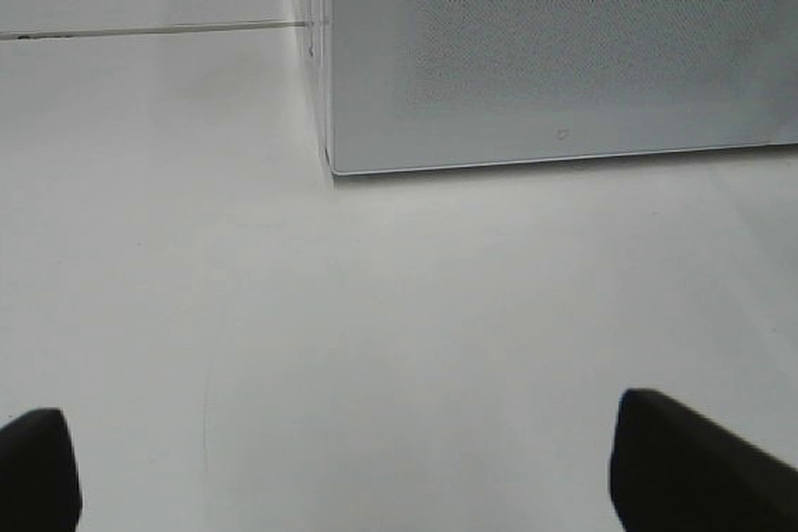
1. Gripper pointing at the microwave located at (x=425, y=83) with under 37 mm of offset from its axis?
No.
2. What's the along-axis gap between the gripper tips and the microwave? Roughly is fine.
The gripper's remaining advance to be level with the microwave is 384 mm.
